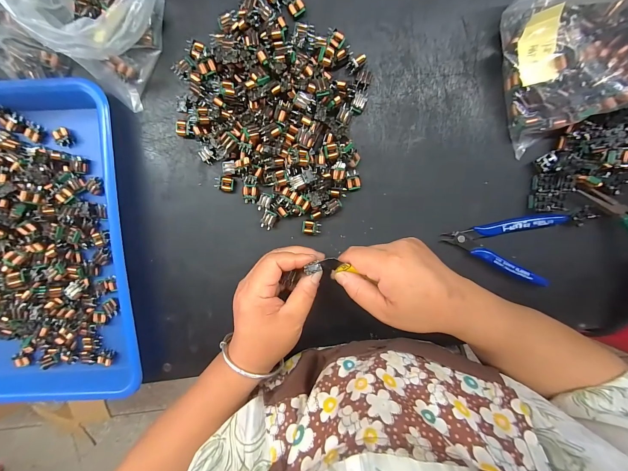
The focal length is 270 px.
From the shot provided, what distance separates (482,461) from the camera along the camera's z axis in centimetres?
17.0

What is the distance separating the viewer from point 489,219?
301 mm

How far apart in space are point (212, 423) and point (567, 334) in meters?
0.34

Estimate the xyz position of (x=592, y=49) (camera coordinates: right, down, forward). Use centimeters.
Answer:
(25.2, -16.9, 24.8)

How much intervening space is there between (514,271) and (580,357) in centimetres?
8.8

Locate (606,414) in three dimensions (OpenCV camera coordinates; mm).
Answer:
(222, 135, 211)

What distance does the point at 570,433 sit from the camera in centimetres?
18.9

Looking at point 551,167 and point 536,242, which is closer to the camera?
point 551,167

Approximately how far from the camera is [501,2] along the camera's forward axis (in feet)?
0.87

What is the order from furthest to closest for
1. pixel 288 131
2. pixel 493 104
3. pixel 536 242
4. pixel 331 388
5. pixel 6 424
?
pixel 6 424 > pixel 536 242 > pixel 493 104 > pixel 288 131 > pixel 331 388

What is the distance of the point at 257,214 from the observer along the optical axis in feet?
0.98

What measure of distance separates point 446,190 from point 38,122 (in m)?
0.44

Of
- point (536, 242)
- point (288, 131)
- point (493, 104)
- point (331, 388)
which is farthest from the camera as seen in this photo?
point (536, 242)

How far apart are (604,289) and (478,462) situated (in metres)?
0.28

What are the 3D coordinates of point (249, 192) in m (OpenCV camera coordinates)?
(-0.070, -0.046, 0.290)

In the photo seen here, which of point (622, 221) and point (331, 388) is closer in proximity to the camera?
point (331, 388)

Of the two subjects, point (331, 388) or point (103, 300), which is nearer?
point (331, 388)

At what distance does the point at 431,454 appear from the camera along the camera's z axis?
6.29 inches

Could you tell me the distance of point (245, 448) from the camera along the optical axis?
0.21 metres

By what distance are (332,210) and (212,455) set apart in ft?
0.76

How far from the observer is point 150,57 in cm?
27.2

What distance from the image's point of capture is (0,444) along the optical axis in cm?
110.5

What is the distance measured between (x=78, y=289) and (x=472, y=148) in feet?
1.46
